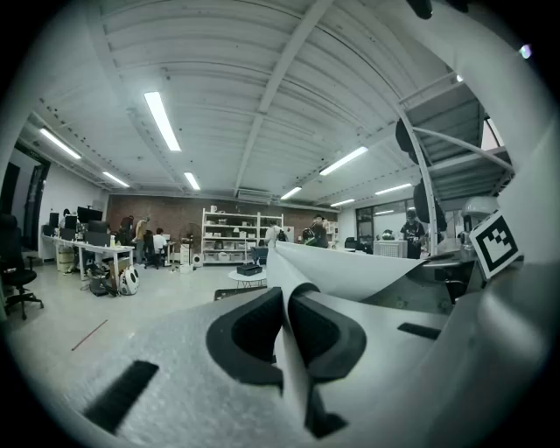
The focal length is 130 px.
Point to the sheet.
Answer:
(349, 272)

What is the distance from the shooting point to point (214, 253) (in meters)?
4.315

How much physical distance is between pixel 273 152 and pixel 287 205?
3.356 m

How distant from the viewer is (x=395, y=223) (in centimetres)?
457.5

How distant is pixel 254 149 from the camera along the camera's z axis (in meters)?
2.542

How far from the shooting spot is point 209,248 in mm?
4175

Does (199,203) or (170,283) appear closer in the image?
(170,283)

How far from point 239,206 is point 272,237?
9.185 feet

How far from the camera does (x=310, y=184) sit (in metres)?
4.349

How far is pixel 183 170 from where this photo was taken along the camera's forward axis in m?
3.136

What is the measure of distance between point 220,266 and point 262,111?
4.599 m

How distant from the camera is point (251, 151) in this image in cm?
262.1

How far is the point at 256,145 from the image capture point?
7.956 ft

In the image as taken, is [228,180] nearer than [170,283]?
No

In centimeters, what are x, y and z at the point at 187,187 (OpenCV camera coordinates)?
(-355.0, -133.4, 437.7)

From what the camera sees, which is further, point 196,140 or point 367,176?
point 367,176

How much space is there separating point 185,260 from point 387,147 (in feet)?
21.160

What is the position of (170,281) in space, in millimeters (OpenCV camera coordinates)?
(-2556, 1374, 2388)
